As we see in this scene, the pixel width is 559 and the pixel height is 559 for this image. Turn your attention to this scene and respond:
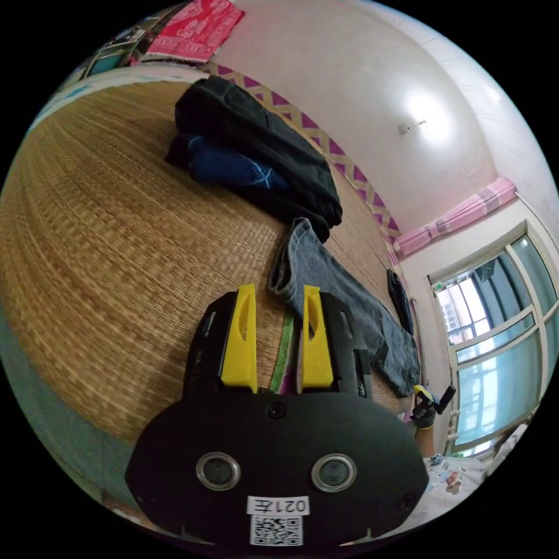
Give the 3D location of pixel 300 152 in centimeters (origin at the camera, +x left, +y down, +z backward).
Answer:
(-3.2, -23.5, -23.7)

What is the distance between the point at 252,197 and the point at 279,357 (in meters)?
0.229

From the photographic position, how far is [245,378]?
0.061 m

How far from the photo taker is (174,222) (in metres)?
0.146

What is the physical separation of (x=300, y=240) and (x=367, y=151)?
66.07 inches

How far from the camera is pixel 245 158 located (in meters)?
0.174

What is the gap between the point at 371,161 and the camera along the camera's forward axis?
3.942 ft

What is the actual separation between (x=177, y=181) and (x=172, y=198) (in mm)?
34

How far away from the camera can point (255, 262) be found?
20.2cm

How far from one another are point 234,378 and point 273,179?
250mm

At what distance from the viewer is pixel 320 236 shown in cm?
31.5

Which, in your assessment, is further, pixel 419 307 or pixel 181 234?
pixel 419 307

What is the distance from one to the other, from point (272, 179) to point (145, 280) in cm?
21.1

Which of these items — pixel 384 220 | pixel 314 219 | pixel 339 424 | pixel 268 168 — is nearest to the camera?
pixel 339 424

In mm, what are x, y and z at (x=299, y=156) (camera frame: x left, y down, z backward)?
(-29, -226, -240)

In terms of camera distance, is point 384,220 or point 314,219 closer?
point 314,219

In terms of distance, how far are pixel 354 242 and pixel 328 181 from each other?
299 millimetres

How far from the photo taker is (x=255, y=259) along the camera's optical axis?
204mm

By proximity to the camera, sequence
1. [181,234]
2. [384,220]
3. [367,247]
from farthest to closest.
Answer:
[384,220], [367,247], [181,234]

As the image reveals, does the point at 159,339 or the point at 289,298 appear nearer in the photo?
the point at 159,339

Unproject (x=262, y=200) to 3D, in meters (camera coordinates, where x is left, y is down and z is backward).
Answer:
(0.033, -0.132, -0.240)

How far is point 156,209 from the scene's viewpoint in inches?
5.29

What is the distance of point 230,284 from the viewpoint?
16.7 centimetres
